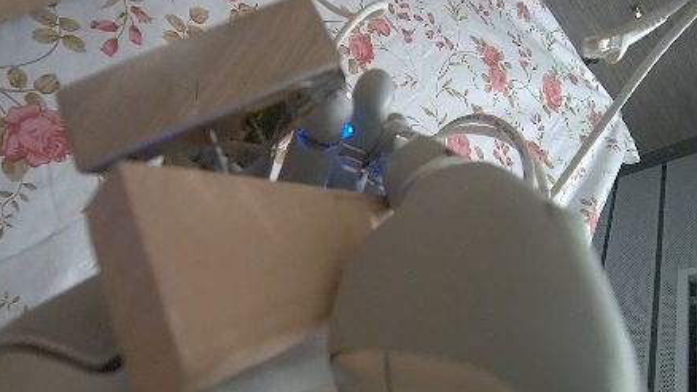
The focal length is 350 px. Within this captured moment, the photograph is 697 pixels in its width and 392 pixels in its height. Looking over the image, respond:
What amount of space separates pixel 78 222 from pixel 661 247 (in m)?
2.02

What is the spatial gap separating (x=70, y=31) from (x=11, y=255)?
0.711 feet

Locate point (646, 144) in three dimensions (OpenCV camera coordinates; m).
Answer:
(1.531, -0.232, 1.998)

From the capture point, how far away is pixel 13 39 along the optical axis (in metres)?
0.33

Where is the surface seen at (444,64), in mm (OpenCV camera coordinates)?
(172, -217, 692)

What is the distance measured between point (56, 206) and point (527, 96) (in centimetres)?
85.1

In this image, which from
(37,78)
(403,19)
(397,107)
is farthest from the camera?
(403,19)

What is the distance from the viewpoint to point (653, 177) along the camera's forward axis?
1928 millimetres

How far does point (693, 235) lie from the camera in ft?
5.05

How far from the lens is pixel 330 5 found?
57.1 centimetres

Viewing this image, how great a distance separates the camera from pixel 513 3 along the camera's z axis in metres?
0.93

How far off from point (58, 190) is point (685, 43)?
88.98 inches

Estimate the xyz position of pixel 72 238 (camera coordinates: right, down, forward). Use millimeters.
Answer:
(-259, 36, 309)

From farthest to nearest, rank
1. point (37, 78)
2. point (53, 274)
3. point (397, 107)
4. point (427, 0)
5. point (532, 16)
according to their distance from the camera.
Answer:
point (532, 16) → point (427, 0) → point (397, 107) → point (37, 78) → point (53, 274)

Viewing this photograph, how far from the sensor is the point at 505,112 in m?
0.76

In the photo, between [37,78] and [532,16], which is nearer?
[37,78]

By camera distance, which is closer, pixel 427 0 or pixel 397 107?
pixel 397 107

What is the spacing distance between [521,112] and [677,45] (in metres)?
1.46

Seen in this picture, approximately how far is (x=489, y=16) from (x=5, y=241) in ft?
2.98

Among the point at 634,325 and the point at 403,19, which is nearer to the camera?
the point at 403,19

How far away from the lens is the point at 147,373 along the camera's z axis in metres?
0.05

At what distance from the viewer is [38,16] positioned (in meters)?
0.34

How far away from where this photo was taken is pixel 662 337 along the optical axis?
1.29 metres
